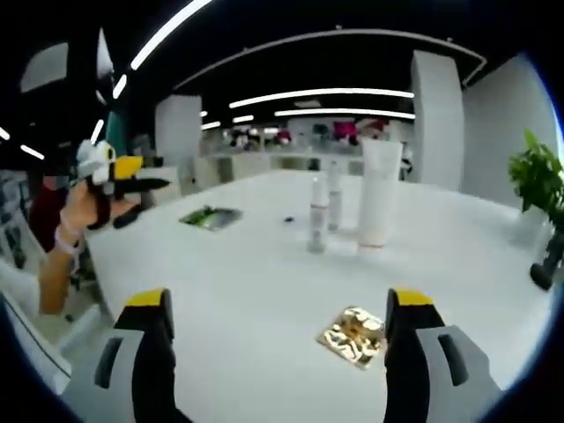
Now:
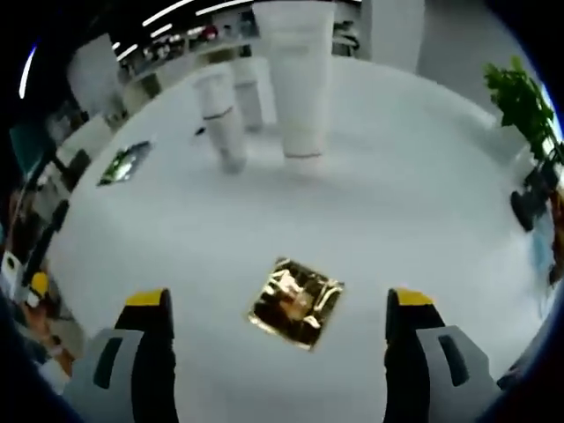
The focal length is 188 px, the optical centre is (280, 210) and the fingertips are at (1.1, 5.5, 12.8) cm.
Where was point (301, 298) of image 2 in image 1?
[362, 332]
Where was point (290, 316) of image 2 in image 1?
[352, 344]
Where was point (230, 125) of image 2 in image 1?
[325, 217]
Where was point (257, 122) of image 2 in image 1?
[337, 222]
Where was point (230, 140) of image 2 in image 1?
[323, 227]
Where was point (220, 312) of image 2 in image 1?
[293, 334]
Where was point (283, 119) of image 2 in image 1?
[364, 221]
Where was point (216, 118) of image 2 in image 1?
[319, 208]
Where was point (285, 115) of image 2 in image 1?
[369, 215]
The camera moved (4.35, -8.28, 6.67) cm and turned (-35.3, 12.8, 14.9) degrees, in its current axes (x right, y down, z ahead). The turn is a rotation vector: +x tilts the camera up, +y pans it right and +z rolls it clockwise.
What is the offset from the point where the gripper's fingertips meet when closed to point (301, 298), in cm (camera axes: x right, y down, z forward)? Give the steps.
Match in image 1: (362, 332)
Lens distortion: too large to triangulate
Depth by eye ≈ 14.6 cm
Right of the camera ≈ 1.8 cm
Down from the camera ≈ 7.5 cm
From the fingertips = (right, down, depth) − fingertips = (1.8, 7.5, 14.6) − (1.1, 5.5, 12.8) = (0.7, 2.0, 1.8) cm
Is that point where the fingertips would close? no
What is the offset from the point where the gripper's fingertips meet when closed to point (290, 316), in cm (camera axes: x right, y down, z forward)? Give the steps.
Match in image 1: (352, 344)
Lens distortion: too large to triangulate
Depth by eye ≈ 13.9 cm
Right of the camera ≈ 0.8 cm
Down from the camera ≈ 8.9 cm
From the fingertips = (right, down, depth) − fingertips = (0.8, 8.9, 13.9) − (1.1, 5.5, 12.8) = (-0.3, 3.4, 1.1) cm
Is that point where the fingertips would close? no
